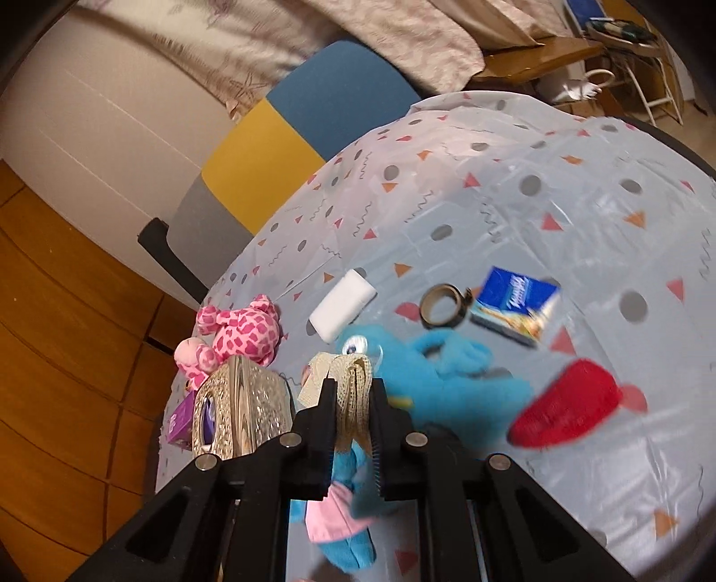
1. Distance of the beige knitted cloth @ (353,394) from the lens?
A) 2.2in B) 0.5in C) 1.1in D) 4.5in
D
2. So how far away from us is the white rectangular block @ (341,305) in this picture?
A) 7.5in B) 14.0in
B
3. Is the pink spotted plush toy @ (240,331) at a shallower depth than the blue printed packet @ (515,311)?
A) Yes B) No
B
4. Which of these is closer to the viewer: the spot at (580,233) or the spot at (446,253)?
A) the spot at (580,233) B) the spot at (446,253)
A
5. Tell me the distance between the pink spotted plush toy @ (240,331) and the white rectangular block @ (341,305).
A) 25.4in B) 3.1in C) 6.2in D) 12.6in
C
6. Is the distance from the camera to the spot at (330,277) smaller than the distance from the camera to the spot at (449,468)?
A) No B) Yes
A
